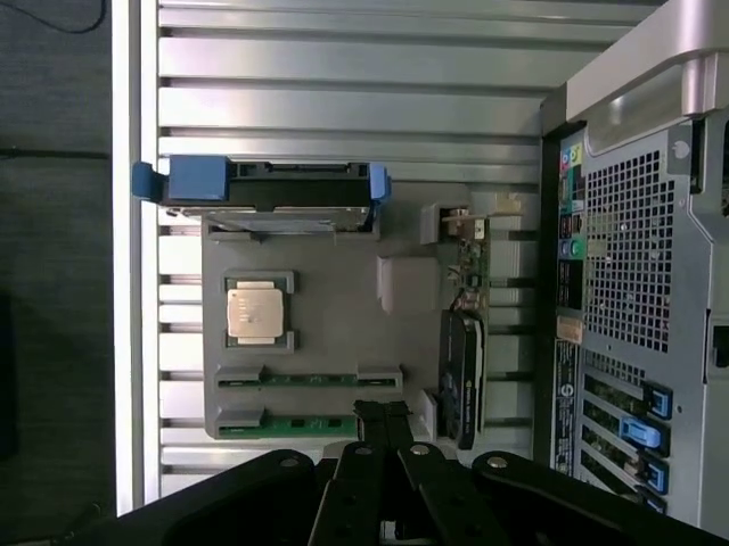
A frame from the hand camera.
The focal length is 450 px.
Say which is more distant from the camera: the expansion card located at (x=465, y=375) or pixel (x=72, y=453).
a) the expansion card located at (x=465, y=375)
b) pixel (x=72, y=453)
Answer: b
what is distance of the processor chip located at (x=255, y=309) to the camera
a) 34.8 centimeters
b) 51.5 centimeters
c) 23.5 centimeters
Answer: a
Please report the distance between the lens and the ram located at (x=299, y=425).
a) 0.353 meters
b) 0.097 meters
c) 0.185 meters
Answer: a
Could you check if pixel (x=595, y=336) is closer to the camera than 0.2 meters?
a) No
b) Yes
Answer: a
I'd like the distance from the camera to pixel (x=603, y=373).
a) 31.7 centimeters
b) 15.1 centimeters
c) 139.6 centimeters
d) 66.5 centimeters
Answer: a
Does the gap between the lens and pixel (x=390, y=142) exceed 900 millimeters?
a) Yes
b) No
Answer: b
